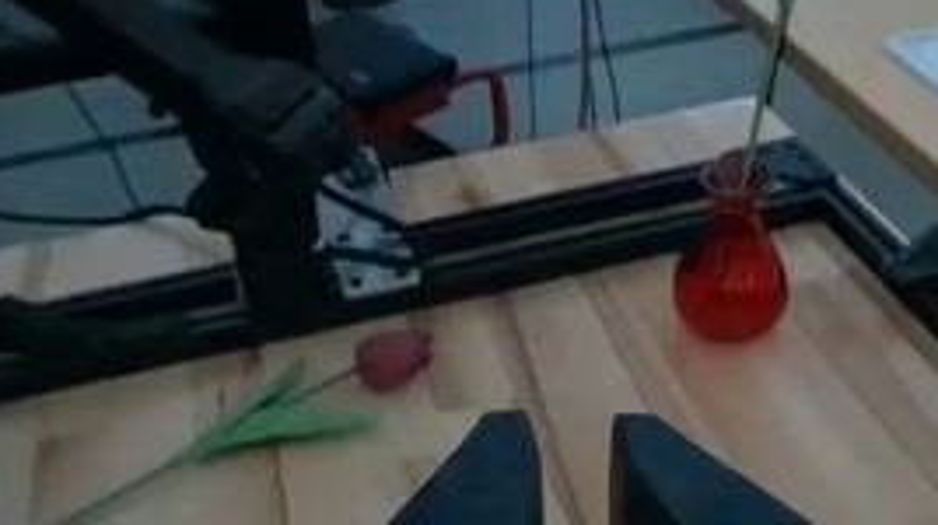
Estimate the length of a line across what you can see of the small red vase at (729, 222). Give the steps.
Physical span ~ 10.9 cm
Edges: (729, 155), (729, 341)
Span in pixels = 341 - 155 = 186 px
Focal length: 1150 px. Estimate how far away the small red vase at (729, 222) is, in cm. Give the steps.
Depth = focal length * physical span / span in pixels = 1150 * 10.9 / 186 = 67.4 cm
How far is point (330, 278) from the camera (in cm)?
72.6
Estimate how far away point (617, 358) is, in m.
0.682
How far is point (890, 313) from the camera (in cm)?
69.5
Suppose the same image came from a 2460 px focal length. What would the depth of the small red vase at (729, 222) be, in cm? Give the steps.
Depth = focal length * physical span / span in pixels = 2460 * 10.9 / 186 = 144.2 cm
